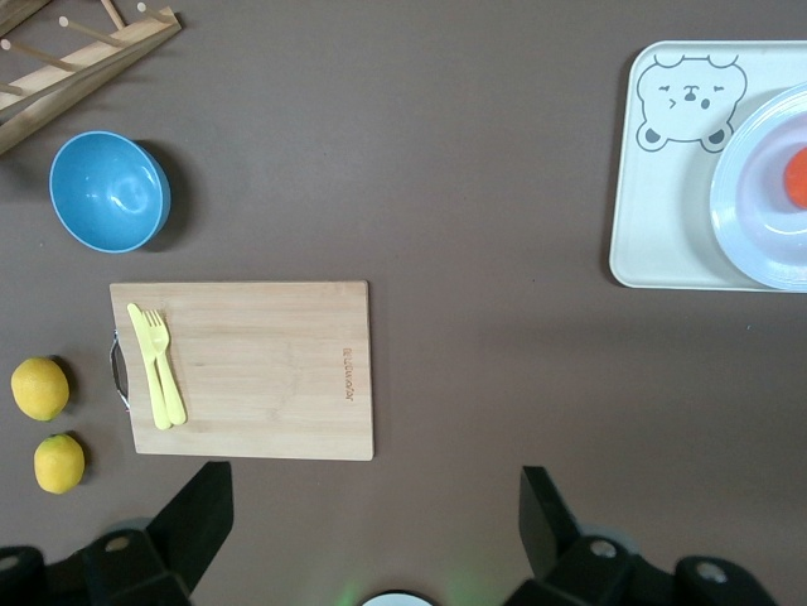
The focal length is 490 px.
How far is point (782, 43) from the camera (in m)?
0.515
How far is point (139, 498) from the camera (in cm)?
69.8
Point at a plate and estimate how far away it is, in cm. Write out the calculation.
Location: (744, 213)
Edges: (757, 110), (757, 282)
Span in the image = 282 - 110 = 172 px
Actual span ≈ 19.1 cm
Depth = focal length × actual span / span in the image = 490 × 19.1 / 172 = 54.4 cm
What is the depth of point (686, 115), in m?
0.537
